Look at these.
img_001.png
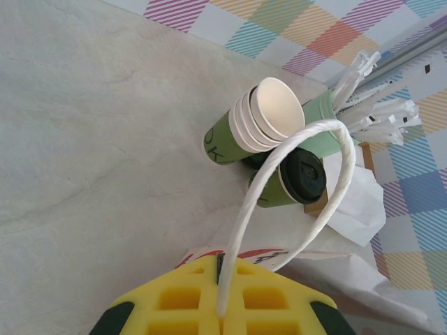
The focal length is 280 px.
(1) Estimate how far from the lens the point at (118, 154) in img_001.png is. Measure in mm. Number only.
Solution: 376
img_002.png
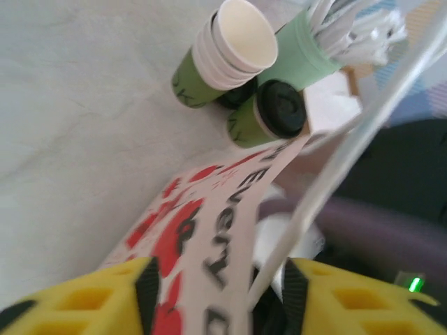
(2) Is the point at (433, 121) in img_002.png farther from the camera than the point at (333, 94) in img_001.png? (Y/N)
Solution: N
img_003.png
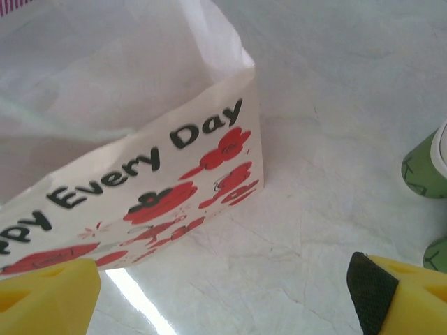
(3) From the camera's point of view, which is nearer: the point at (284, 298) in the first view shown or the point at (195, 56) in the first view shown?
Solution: point at (284, 298) in the first view shown
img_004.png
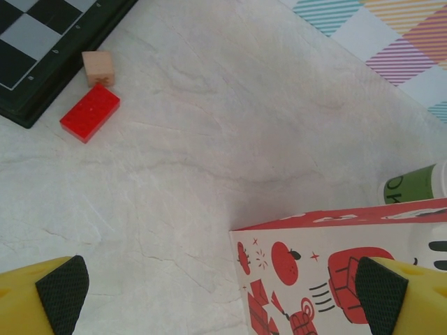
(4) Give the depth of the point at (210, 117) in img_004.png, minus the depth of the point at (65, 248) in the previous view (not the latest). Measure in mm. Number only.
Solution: 196
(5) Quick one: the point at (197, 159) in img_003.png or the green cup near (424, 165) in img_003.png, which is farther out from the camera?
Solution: green cup near (424, 165) in img_003.png
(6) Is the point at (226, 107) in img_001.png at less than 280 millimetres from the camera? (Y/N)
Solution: N
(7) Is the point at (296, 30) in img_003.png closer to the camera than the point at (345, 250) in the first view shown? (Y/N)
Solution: Y
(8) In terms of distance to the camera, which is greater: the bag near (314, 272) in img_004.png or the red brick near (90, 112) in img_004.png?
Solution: red brick
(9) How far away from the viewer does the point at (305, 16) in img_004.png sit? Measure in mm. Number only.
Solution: 490
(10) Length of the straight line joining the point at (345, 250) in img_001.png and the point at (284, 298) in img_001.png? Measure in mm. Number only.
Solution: 612
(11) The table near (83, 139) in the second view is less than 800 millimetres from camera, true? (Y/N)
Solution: Y
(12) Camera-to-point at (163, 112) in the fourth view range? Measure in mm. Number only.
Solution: 357
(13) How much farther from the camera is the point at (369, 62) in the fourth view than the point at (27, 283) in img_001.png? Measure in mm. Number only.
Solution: 244
